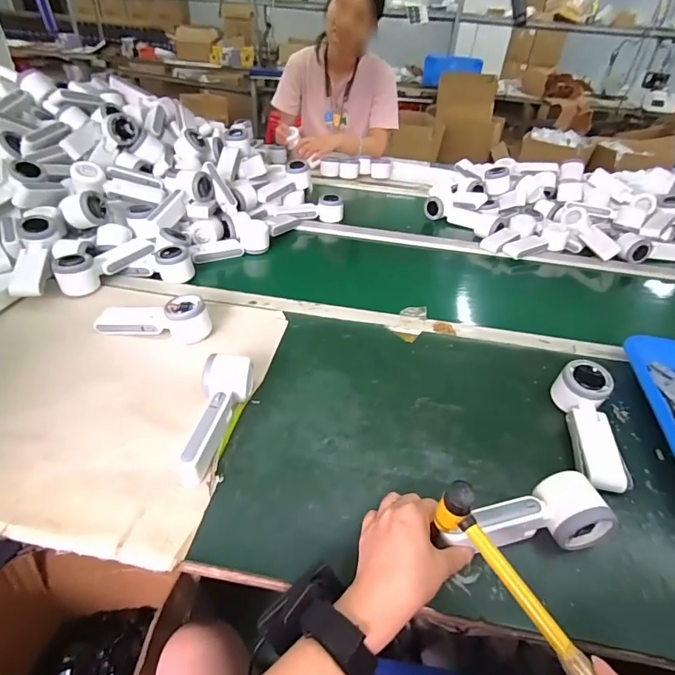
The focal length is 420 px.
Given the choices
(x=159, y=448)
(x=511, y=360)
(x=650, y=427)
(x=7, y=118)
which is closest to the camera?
(x=159, y=448)

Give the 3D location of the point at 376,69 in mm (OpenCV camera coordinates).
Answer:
(135, -930, 1458)

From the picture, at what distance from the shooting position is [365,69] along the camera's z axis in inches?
57.46

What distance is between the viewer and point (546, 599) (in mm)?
379

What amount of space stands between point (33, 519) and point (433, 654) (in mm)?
643

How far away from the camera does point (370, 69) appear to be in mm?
1455

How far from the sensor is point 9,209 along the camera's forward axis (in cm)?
74.4

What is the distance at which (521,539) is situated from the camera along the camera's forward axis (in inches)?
15.74

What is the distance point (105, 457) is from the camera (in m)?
0.448

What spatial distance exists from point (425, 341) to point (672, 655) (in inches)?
16.77

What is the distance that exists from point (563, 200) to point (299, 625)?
1.137 m

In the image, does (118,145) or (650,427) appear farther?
(118,145)

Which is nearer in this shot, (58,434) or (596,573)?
(596,573)

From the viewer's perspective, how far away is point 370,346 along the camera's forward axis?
64.2cm

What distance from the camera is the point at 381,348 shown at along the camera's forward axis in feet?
2.100

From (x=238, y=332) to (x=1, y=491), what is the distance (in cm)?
33.3

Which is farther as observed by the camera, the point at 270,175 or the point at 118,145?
the point at 270,175

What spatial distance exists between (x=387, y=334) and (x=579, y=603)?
1.315ft

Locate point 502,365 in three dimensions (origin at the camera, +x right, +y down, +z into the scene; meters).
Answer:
(0.246, 0.043, 0.629)

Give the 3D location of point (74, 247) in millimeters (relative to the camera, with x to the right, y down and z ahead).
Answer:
(-460, -157, 735)

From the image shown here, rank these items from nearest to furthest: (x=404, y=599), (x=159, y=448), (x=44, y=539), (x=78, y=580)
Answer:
(x=404, y=599), (x=44, y=539), (x=159, y=448), (x=78, y=580)

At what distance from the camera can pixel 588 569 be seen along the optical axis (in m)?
0.401

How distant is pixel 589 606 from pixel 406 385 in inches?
11.91
